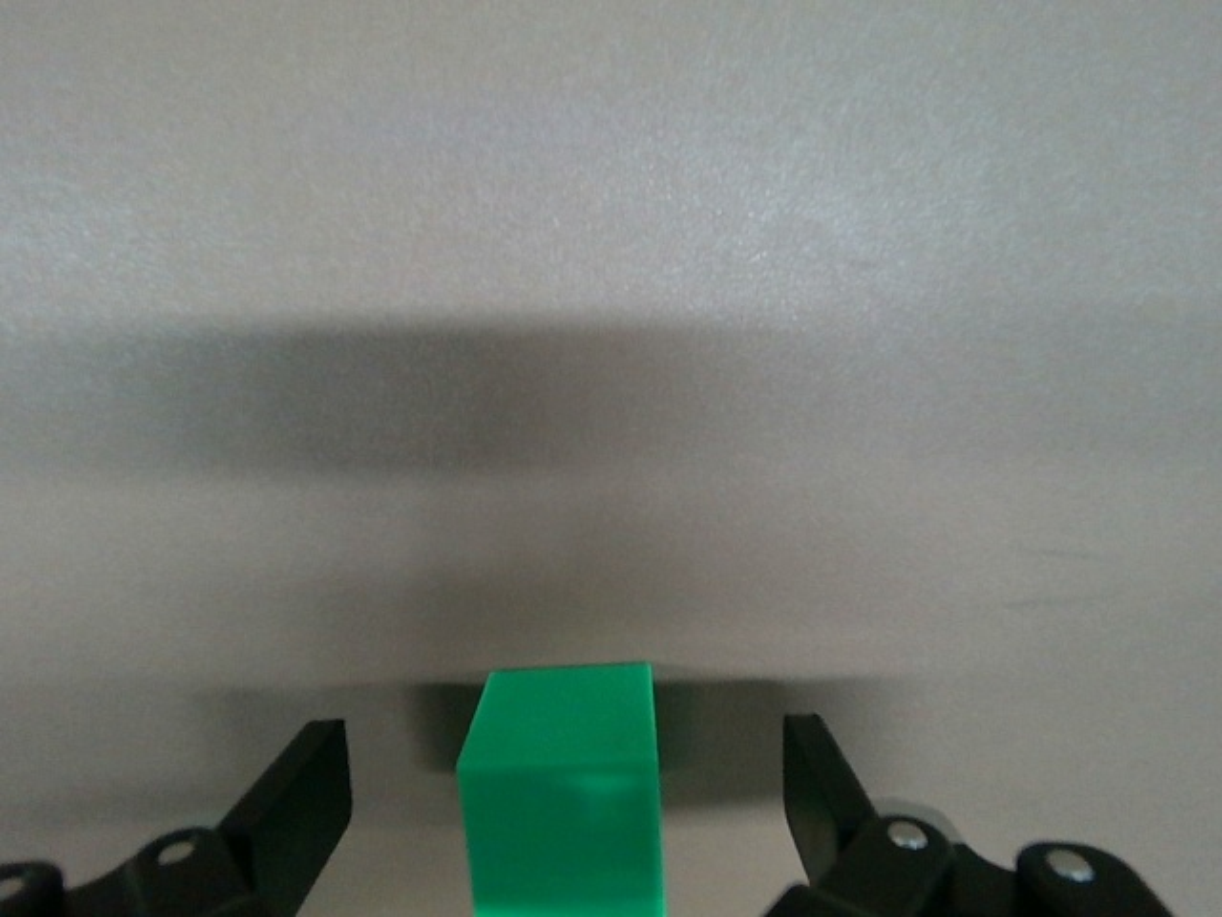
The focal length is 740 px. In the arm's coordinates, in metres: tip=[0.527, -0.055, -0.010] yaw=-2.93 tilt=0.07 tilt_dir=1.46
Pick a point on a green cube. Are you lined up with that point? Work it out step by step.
Green cube: at (566, 812)
Going straight down, the gripper lands at: (566, 730)
Gap right in the picture ≈ 0.003 m
Gap up in the picture ≈ 0.004 m
Picture right, in the arm's axes = (cos(yaw), sin(yaw)) = (cos(-2.93), sin(-2.93)) = (-0.978, -0.210)
Picture up, in the arm's axes = (-sin(yaw), cos(yaw)) = (0.210, -0.978)
Move = gap right × picture right + gap up × picture up = 0.003 × (-0.978, -0.210) + 0.004 × (0.210, -0.978) = (-0.002, -0.005) m
Goal = tip + move = (0.527, -0.055) + (-0.002, -0.005) = (0.525, -0.060) m
Length of the move = √((-0.002)² + (-0.005)²) = 0.005 m
Lined up (within 0.02 m)? 0.005 < 0.02, so yes
